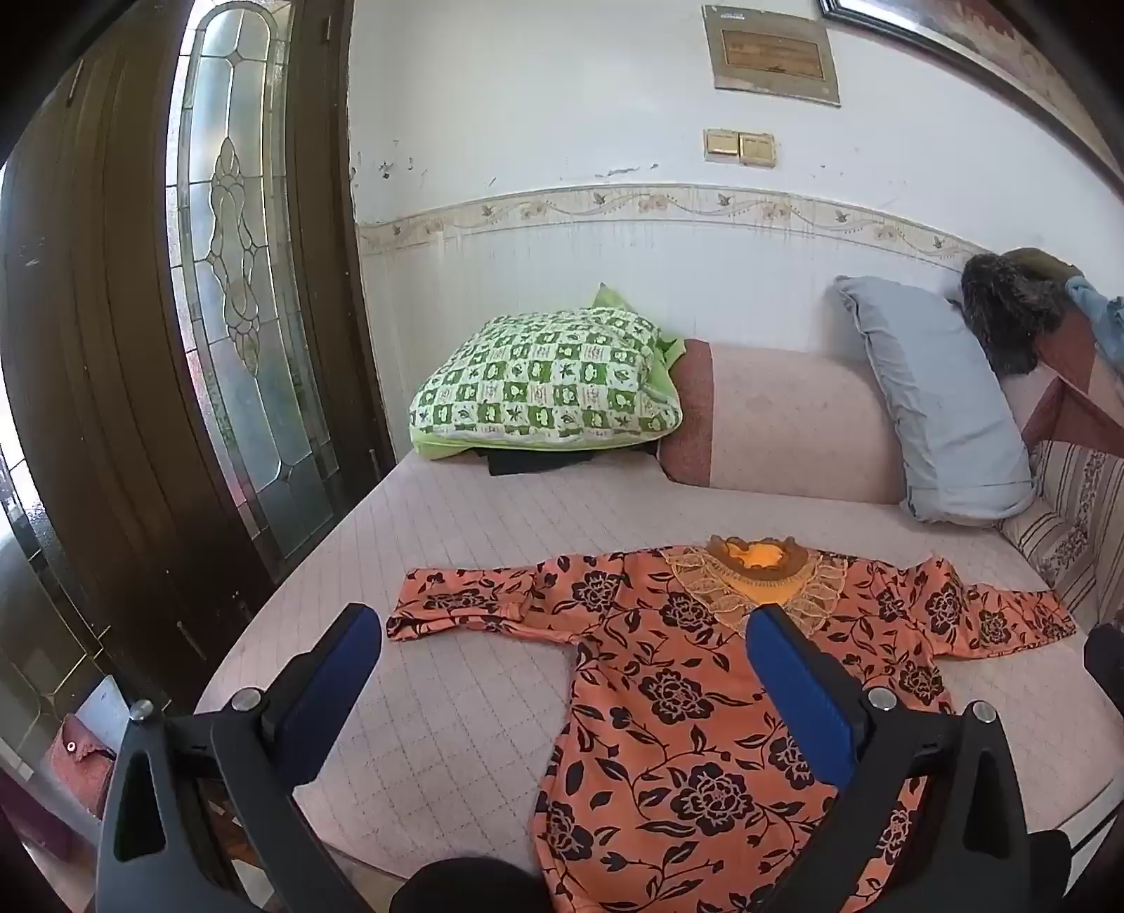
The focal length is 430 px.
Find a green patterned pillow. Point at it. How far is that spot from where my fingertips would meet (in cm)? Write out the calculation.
Where the fingertips would meet: at (558, 594), depth ≈ 13.1 cm
Green patterned pillow: at (567, 378), depth ≈ 69.6 cm
Ahead = object depth - fingertip depth = 69.6 - 13.1 = 56.5 cm
Right of the fingertips ≈ 1.4 cm
Down from the fingertips ≈ -20.5 cm
Straight-line distance = √(ahead² + right² + down²) = √(56.5² + 1.4² + (-20.5)²) = 60.1 cm
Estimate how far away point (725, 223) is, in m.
0.830
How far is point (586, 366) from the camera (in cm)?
68.5
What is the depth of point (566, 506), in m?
0.728
